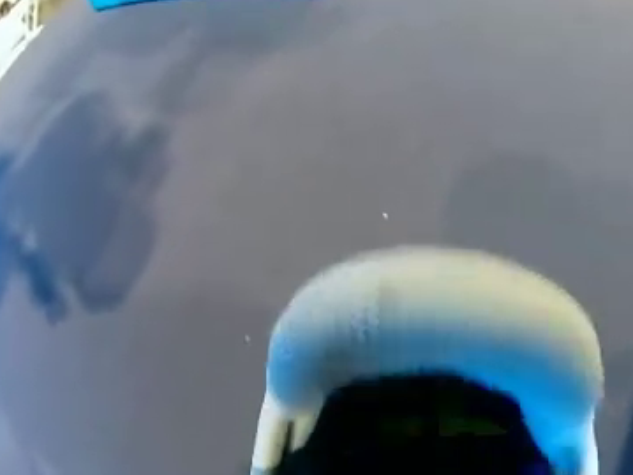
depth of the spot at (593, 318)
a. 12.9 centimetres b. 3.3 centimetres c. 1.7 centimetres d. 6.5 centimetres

a

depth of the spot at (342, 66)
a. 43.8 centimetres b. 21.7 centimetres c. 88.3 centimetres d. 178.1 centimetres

b

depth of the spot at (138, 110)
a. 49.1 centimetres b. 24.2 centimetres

b

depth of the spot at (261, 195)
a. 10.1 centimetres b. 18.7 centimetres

b

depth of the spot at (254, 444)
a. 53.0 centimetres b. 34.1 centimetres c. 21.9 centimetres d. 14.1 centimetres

d

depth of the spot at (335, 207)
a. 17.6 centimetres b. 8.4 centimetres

a

